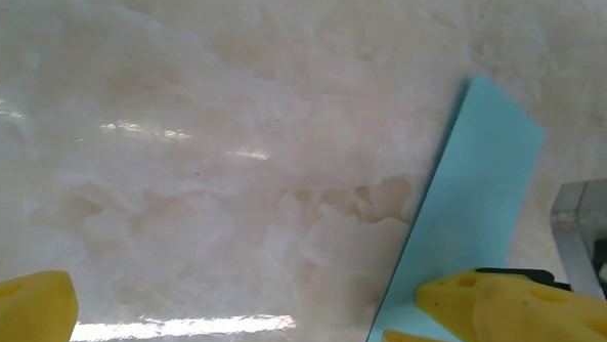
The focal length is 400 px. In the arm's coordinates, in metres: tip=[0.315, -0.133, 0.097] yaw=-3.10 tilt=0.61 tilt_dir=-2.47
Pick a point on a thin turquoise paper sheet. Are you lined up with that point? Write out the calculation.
Thin turquoise paper sheet: pixel (462, 230)
Spot straight below the gripper: (175, 209)
Gap right in the image: about 0.179 m
Gap up in the image: about -0.034 m
Image right, in the arm's axes = (cos(yaw), sin(yaw)) = (cos(-3.10), sin(-3.10)) = (-0.999, -0.042)
Image up, in the arm's axes = (-sin(yaw), cos(yaw)) = (0.042, -0.999)
Move = gap right * image right + gap up * image up = 0.179 * (-0.999, -0.042) + (-0.034) * (0.042, -0.999) = (-0.180, 0.026) m
New position = tip + move = (0.315, -0.133) + (-0.180, 0.026) = (0.135, -0.107) m
Distance to move = sqrt((-0.180)^2 + 0.026^2) = 0.182 m
Lined up (within 0.02 m)? 0.182 >= 0.02, so no
